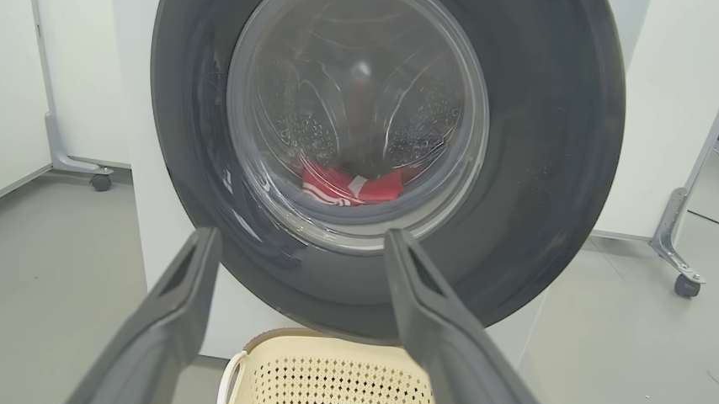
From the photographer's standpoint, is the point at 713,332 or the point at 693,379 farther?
the point at 713,332

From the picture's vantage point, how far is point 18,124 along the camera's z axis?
1027mm

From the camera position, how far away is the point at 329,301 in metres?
0.483

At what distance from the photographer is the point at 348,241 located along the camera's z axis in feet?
1.705

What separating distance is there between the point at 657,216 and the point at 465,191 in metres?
0.965

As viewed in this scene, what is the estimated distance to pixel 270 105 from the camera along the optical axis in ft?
1.707

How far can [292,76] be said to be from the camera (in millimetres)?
507

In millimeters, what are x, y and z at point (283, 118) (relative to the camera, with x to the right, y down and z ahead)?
(-101, -111, 539)

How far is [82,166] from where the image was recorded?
48.81 inches

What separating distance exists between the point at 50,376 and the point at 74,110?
88.6 cm

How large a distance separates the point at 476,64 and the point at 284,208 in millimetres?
283

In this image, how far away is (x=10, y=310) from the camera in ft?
2.302

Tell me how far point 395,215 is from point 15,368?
65.7 centimetres

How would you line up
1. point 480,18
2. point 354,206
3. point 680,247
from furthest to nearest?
1. point 680,247
2. point 354,206
3. point 480,18

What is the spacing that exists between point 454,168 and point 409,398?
338 mm

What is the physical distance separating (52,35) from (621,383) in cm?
159.4

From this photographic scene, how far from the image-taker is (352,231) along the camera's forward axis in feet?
1.742

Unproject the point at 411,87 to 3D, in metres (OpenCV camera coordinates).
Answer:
(0.061, -0.136, 0.502)

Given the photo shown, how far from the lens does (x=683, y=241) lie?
1.391 m

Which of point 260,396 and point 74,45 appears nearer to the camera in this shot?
point 260,396

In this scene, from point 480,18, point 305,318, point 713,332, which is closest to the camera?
point 480,18

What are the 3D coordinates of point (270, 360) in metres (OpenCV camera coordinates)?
(-0.125, 0.226, 0.570)

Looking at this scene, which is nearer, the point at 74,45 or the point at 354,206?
the point at 354,206
